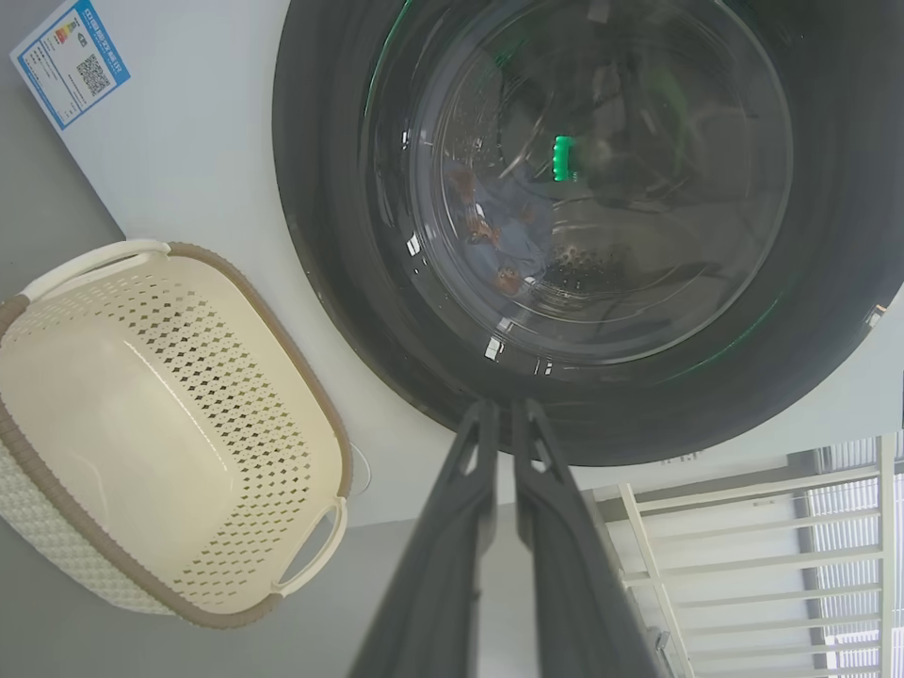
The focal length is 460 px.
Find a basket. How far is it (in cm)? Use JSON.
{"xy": [138, 427], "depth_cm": 44.0}
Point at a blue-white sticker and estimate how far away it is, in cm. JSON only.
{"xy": [72, 64], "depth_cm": 36.8}
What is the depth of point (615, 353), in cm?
42.1
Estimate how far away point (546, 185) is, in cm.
39.7
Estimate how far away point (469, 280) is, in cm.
42.7
